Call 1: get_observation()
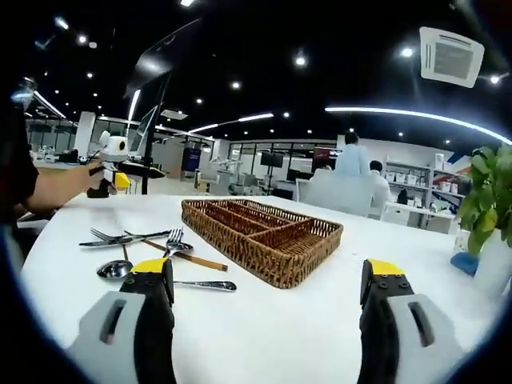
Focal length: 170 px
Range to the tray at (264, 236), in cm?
28.9

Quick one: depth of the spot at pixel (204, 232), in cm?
32.5

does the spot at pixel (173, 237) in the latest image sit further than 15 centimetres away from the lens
yes

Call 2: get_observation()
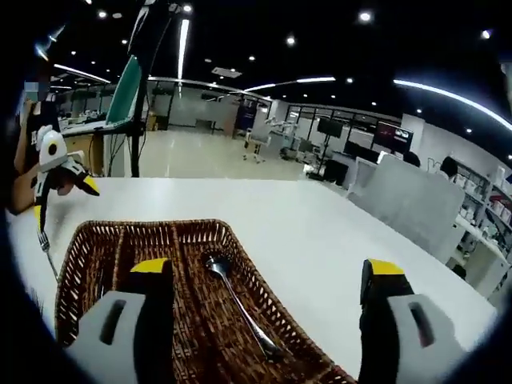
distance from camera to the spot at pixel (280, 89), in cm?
507.1

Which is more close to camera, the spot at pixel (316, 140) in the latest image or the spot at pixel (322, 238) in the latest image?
spot at pixel (322, 238) in the latest image

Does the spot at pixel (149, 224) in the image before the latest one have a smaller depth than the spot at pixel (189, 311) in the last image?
no

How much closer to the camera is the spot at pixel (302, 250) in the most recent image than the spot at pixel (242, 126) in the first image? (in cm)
508.8

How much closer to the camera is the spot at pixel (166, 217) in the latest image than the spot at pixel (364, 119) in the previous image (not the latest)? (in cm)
325.1

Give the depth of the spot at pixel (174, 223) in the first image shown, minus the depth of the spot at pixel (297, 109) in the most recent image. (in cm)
-489.0

